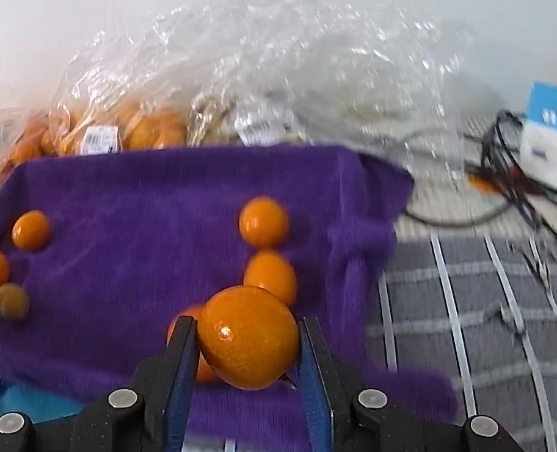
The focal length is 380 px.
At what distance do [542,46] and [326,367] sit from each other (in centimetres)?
48.4

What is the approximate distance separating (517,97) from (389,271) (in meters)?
0.340

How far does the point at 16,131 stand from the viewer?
35.8 centimetres

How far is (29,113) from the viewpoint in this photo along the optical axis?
1.270ft

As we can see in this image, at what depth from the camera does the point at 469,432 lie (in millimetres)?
64

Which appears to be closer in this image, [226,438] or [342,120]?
[226,438]

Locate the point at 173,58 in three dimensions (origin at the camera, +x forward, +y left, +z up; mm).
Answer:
(361, 109, 179)

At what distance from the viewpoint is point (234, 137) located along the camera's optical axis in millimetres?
323

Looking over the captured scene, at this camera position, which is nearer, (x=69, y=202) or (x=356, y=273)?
(x=356, y=273)

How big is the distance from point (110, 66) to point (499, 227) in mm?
410

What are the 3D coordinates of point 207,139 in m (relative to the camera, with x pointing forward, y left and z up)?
(0.324, 0.062, 0.077)

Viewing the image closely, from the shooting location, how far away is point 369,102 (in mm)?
345

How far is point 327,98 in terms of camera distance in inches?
13.33

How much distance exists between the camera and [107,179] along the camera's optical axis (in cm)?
31.5

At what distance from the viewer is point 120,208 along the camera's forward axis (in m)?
0.303

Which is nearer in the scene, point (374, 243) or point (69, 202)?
point (374, 243)

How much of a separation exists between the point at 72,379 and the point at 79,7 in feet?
1.386
